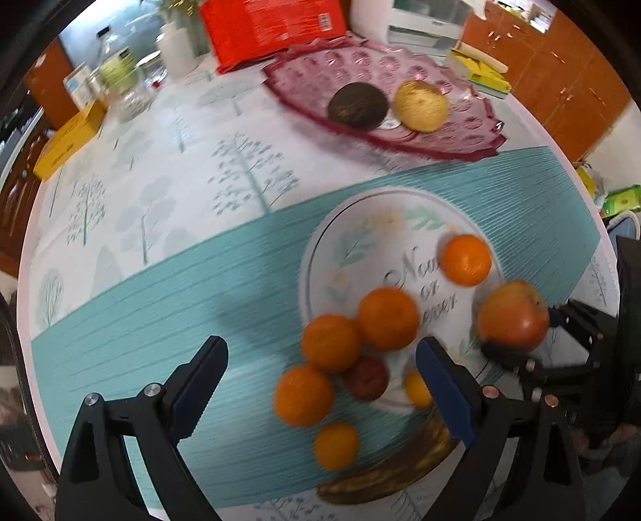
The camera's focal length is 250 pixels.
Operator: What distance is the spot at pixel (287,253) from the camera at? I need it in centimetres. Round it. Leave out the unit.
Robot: 20
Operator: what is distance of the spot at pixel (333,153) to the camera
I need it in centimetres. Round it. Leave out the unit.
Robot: 24
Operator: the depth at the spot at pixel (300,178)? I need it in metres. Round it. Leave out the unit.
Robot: 0.23
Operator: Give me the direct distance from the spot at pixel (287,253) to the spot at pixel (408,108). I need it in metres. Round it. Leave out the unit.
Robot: 0.21
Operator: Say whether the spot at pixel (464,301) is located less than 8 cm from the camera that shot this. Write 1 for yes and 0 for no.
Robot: 0
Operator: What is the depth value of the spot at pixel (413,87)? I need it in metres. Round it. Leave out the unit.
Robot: 0.21
